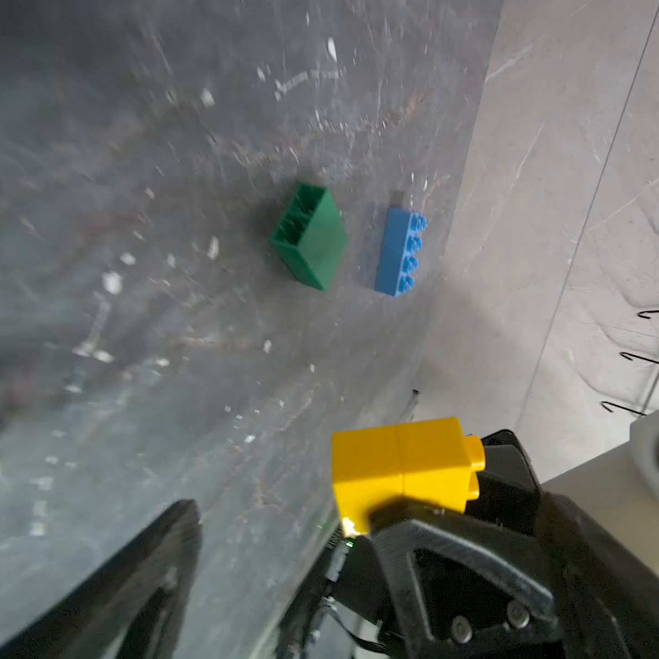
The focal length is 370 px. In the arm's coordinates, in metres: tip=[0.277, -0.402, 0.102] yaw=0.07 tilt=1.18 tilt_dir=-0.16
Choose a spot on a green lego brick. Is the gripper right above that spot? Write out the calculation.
Green lego brick: pixel (311, 238)
Where the gripper would land: (134, 414)
Offset right in the picture ~ 0.087 m
Offset up in the picture ~ 0.022 m
Picture right, in the arm's axes = (cos(yaw), sin(yaw)) = (cos(0.07), sin(0.07)) = (0.998, 0.070)
Picture up, in the arm's axes = (-sin(yaw), cos(yaw)) = (-0.070, 0.998)
Move = offset right * picture right + offset up * picture up = 0.087 * (0.998, 0.070) + 0.022 * (-0.070, 0.998) = (0.085, 0.028) m
Target = tip + move = (0.277, -0.402) + (0.085, 0.028) = (0.362, -0.374) m
Length of the move = sqrt(0.085**2 + 0.028**2) = 0.089 m
Lined up (within 0.02 m)? 0.089 >= 0.02, so no
